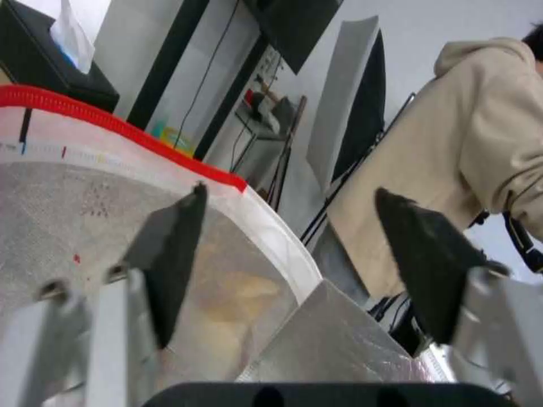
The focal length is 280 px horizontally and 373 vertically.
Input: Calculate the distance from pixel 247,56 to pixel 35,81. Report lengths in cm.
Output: 85.4cm
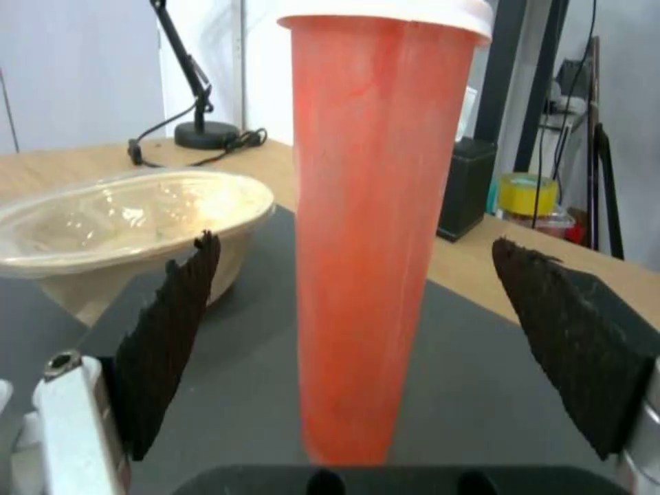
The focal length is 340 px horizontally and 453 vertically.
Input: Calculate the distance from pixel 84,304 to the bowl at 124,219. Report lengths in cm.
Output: 11.6cm
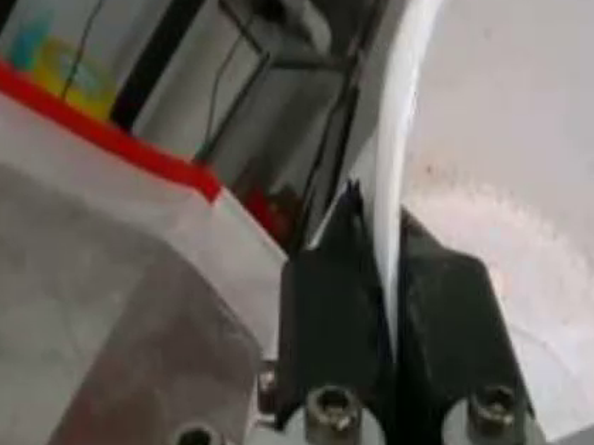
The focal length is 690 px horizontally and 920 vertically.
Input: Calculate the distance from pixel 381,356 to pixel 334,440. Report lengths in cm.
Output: 1.7cm
